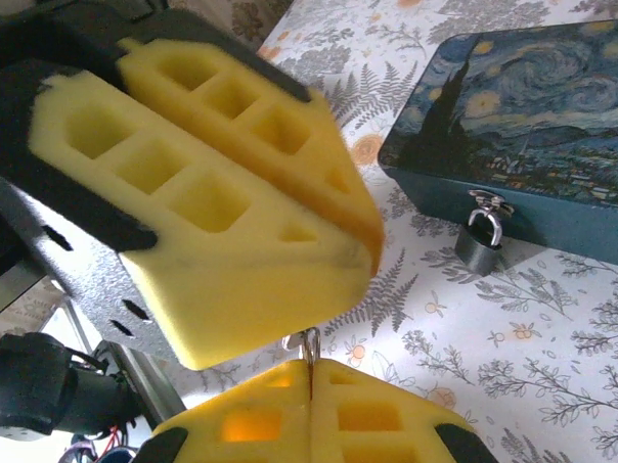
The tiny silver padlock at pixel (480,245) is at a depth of 27.2 cm.
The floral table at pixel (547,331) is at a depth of 25.3 cm.
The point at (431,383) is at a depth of 27.8 cm.
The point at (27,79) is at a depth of 7.0 cm.
